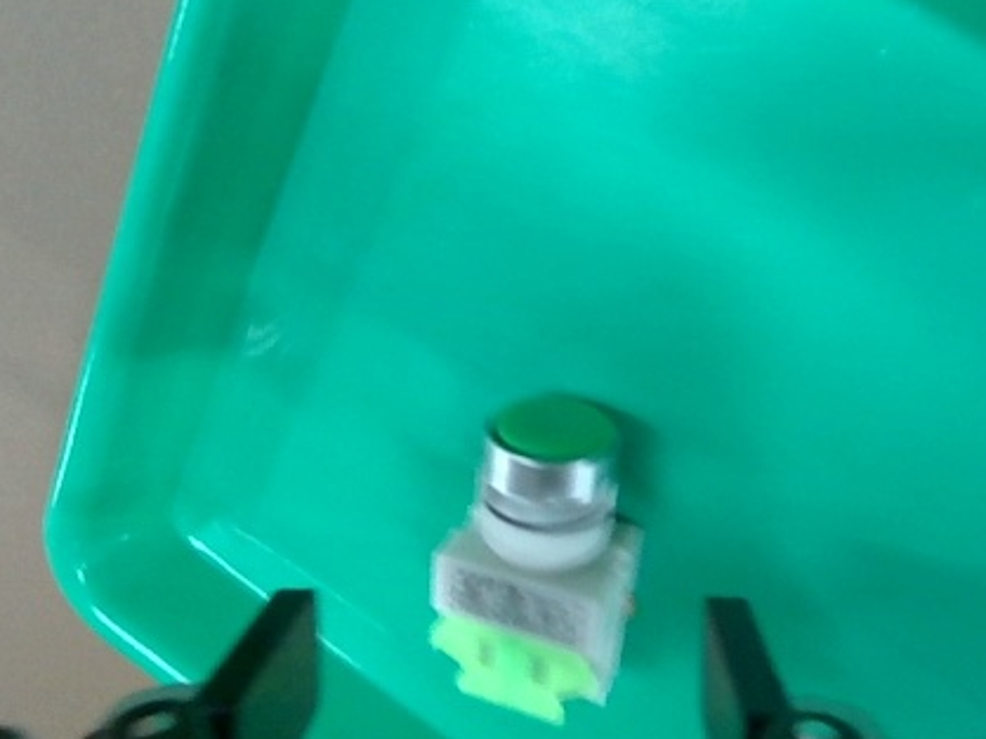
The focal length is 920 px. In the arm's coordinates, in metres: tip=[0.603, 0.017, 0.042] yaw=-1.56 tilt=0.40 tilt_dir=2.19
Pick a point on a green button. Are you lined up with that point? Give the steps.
Green button: at (538, 560)
Spot straight below the gripper: (550, 602)
Offset right in the picture ≈ -0.003 m
Offset up in the picture ≈ 0.008 m
Picture right, in the arm's axes = (cos(yaw), sin(yaw)) = (cos(-1.56), sin(-1.56)) = (0.011, -1.000)
Picture up, in the arm's axes = (-sin(yaw), cos(yaw)) = (1.000, 0.011)
Move = offset right × picture right + offset up × picture up = -0.003 × (0.011, -1.000) + 0.008 × (1.000, 0.011) = (0.008, 0.003) m
Target = tip + move = (0.603, 0.017) + (0.008, 0.003) = (0.611, 0.020) m
Distance to move = √(0.008² + 0.003²) = 0.009 m
Lined up (within 0.02 m)? 0.009 < 0.02, so yes
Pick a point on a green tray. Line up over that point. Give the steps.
Green tray: at (866, 218)
Spot straight below the gripper: (550, 602)
Offset right in the picture ≈ 0.054 m
Offset up in the picture ≈ 0.076 m
Picture right, in the arm's axes = (cos(yaw), sin(yaw)) = (cos(-1.56), sin(-1.56)) = (0.011, -1.000)
Picture up, in the arm's axes = (-sin(yaw), cos(yaw)) = (1.000, 0.011)
Move = offset right × picture right + offset up × picture up = 0.054 × (0.011, -1.000) + 0.076 × (1.000, 0.011) = (0.077, -0.053) m
Target = tip + move = (0.603, 0.017) + (0.077, -0.053) = (0.680, -0.036) m
Distance to move = √(0.077² + (-0.053)²) = 0.093 m
Already lined up (within 0.02 m)? 0.093 ≥ 0.02, so no
